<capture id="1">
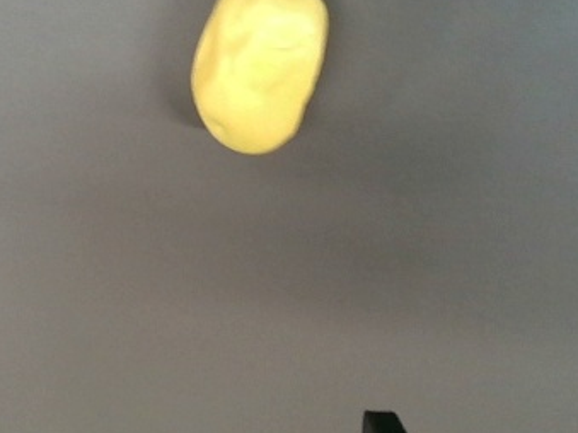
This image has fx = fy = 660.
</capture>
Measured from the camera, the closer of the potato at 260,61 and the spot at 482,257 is the potato at 260,61.
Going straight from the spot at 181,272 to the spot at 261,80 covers 156 millimetres.
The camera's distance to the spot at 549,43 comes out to 356 millimetres.
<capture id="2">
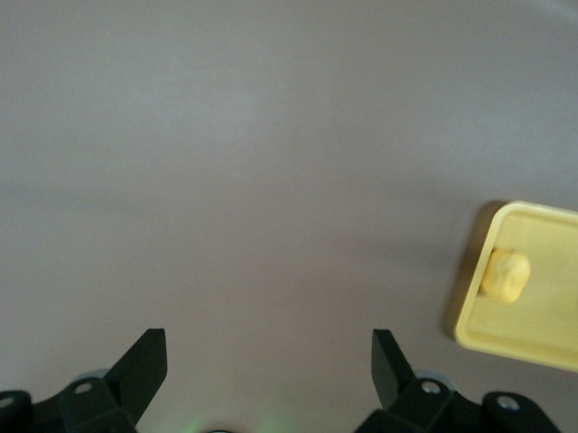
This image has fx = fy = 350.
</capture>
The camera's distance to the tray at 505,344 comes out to 604 millimetres.
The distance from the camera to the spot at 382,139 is 557 millimetres.
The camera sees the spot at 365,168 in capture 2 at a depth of 569 millimetres.
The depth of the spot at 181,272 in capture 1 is 403 millimetres.
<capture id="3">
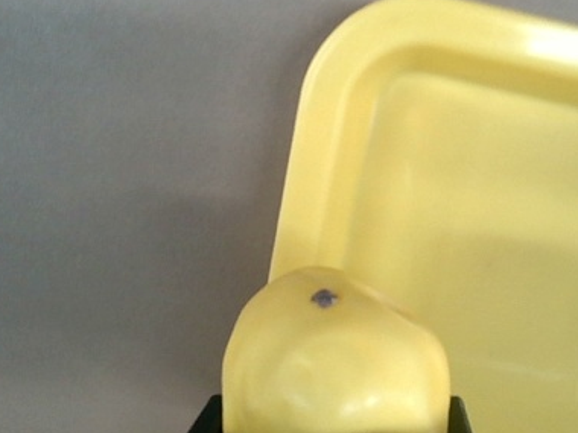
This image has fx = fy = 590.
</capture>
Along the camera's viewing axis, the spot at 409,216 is 214 millimetres out.
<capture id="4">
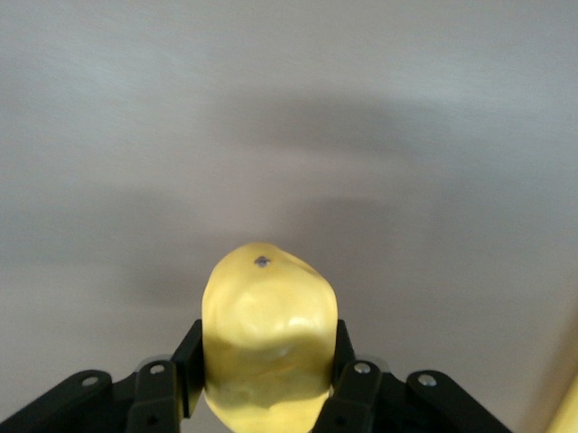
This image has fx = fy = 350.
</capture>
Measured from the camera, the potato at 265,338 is 118 millimetres away.
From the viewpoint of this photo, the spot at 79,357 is 258 millimetres away.
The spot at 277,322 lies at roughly 119 millimetres from the camera.
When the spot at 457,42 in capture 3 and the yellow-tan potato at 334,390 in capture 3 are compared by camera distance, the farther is the spot at 457,42 in capture 3.
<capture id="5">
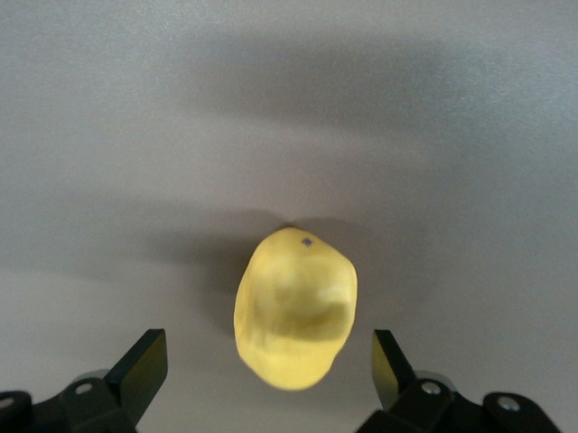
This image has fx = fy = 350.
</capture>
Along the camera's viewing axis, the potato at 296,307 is 149 millimetres out.
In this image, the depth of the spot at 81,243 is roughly 180 millimetres.
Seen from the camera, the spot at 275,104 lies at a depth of 154 millimetres.
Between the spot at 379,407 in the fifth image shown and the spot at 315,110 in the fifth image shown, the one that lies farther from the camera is the spot at 379,407 in the fifth image shown.
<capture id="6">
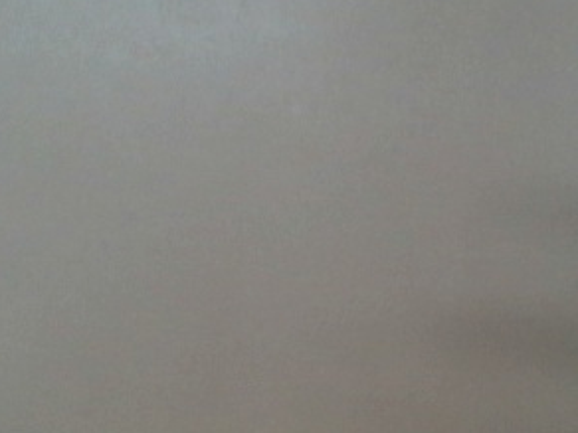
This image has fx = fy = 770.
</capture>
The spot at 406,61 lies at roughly 583 millimetres from the camera.
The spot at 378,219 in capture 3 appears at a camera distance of 217 millimetres.
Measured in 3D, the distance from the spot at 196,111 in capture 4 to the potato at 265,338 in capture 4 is 151 millimetres.
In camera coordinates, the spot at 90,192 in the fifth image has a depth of 169 millimetres.
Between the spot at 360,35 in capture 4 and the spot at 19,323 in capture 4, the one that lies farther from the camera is the spot at 19,323 in capture 4.
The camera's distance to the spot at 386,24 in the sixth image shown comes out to 582 millimetres.
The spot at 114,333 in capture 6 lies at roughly 654 millimetres from the camera.
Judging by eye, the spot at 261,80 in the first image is 291 millimetres from the camera.
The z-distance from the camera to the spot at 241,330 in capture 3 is 132 millimetres.
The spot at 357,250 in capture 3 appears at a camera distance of 221 millimetres.
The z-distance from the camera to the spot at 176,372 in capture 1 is 443 millimetres.
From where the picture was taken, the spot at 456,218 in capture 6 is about 595 millimetres away.
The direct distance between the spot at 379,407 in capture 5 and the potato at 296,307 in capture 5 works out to 137 millimetres.
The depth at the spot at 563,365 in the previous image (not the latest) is 223 millimetres.
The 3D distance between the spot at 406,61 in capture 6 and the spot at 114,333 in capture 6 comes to 328 millimetres.
